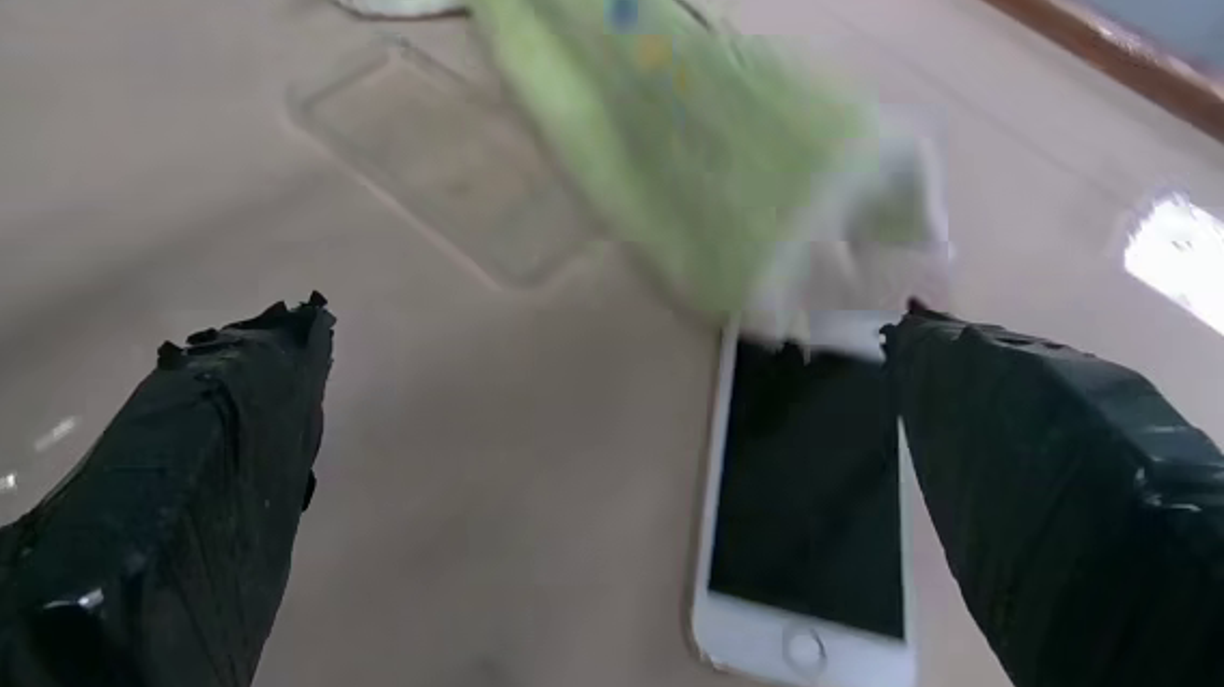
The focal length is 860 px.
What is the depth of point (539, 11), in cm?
29.1
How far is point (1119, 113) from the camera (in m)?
0.345
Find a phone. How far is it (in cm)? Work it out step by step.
Pixel: (807, 515)
Opposite edges: (699, 516), (908, 509)
Apparent size = √((908 − 699)² + (516 − 509)²) = 209 px
True size ≈ 5.6 cm
Depth = focal length × true size / apparent size = 860 × 5.6 / 209 = 23.0 cm
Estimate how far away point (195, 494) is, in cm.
6.4
